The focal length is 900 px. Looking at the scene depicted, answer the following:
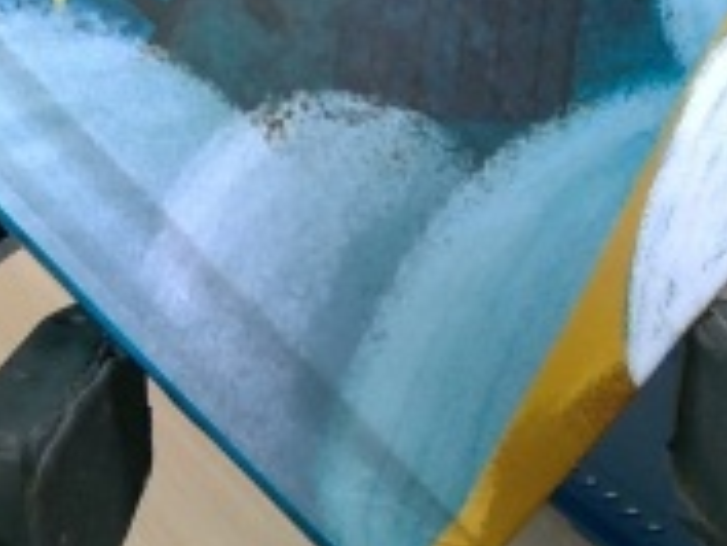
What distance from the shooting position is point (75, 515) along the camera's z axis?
0.073m

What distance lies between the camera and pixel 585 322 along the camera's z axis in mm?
84

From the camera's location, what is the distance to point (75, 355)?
0.264ft

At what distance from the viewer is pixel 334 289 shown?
0.083 meters

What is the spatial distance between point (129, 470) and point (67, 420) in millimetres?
15

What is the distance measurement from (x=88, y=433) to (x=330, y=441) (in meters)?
0.021

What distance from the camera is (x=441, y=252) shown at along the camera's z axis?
84 mm

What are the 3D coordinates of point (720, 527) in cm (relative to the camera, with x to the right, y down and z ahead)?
(3.4, 2.5, 8.7)

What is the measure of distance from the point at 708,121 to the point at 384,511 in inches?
1.93

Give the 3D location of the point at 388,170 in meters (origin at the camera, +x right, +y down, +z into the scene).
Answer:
(0.002, -0.010, 0.084)

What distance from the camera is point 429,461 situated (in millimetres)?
81

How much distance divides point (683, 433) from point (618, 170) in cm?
2.8

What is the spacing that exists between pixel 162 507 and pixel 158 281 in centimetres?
21.8

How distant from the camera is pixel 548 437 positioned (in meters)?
0.082

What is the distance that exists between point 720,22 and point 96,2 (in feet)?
0.198

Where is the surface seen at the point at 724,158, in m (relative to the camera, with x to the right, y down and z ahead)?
(0.035, -0.011, 0.089)

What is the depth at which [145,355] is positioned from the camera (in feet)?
0.256

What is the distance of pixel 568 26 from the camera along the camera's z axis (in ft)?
0.287
